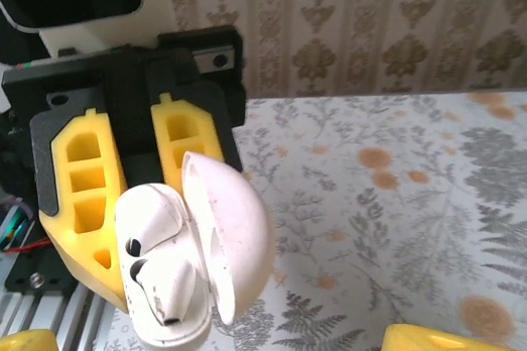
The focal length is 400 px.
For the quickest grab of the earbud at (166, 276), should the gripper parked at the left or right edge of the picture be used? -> left
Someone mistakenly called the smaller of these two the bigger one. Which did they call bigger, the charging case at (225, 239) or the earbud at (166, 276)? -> the earbud
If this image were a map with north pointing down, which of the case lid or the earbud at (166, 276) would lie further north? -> the earbud
